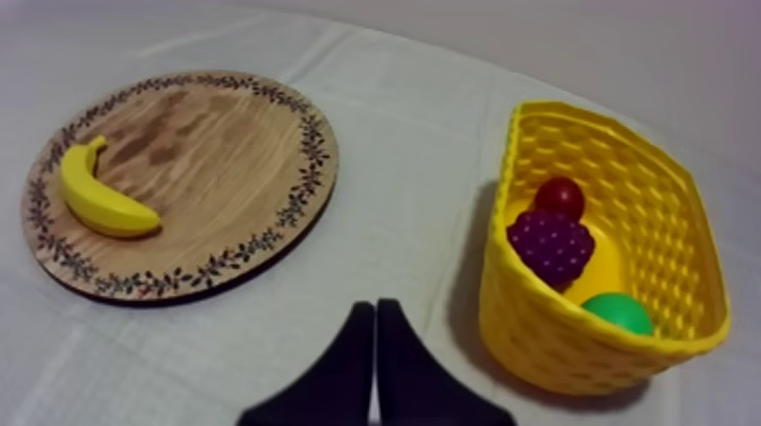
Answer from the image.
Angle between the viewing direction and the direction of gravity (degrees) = 44
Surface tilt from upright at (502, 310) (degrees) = 12
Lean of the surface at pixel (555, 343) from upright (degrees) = 7
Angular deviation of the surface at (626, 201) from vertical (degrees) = 10
